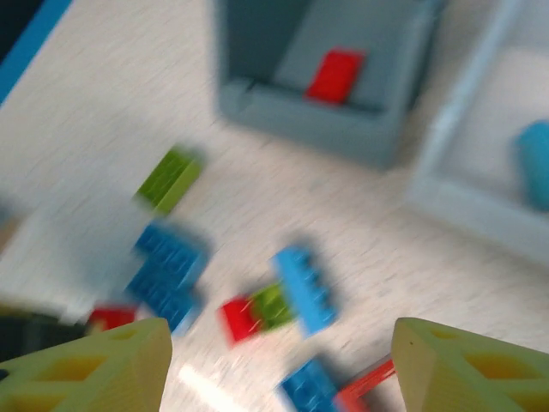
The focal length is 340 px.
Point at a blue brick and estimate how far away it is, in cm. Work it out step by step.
Location: (307, 298)
Edge pixels: (285, 248), (323, 328)
Size in the image = √((323 - 285)² + (328 - 248)²) = 89 px
Real size ≈ 6.3 cm
Depth = focal length × real size / size in the image = 340 × 6.3 / 89 = 24.1 cm
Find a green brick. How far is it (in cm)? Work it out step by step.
Location: (177, 171)
Edge pixels: (151, 204), (191, 154)
Size in the image = √((191 - 151)² + (204 - 154)²) = 64 px
Real size ≈ 6.1 cm
Depth = focal length × real size / size in the image = 340 × 6.1 / 64 = 32.4 cm
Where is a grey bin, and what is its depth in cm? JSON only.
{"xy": [273, 42], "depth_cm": 31.0}
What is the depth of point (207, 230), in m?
0.31
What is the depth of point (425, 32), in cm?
18.4
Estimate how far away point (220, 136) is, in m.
0.34
